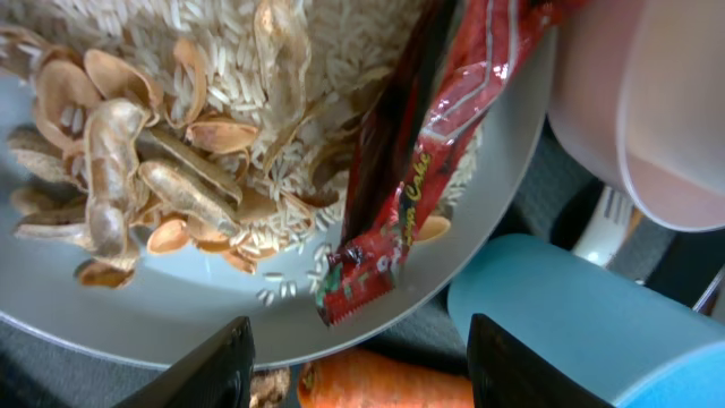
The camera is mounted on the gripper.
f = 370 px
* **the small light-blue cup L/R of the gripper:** right
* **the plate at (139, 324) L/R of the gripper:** left
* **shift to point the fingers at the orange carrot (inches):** left by 0 and down by 2
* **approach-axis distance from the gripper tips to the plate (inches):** 1
